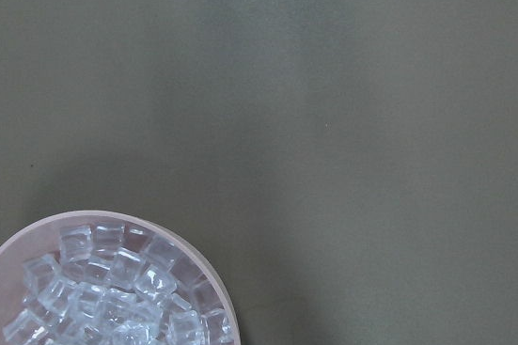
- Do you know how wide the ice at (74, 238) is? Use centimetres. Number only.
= 2.4
